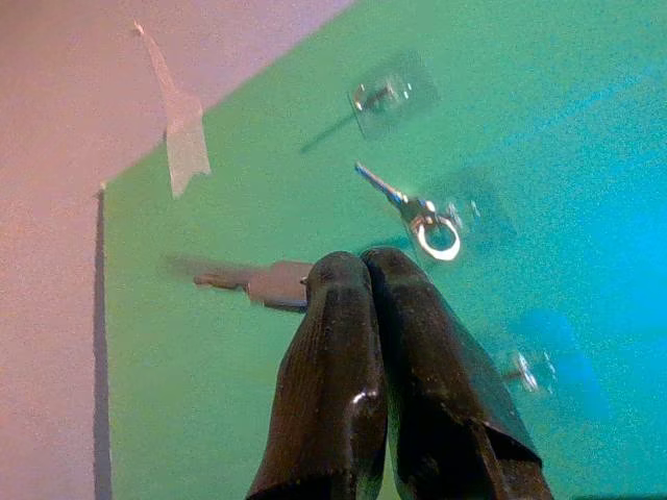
Which one's further back, point 548,233 or point 114,469?
point 114,469

How far back is point 258,158 relative to point 517,81, as seen by the camera?
roughly 93 millimetres

Which is closer to the camera if you compare point 213,205 and point 324,305?
point 324,305

What's the depth of point 195,115 in this frame?
roughly 413 millimetres

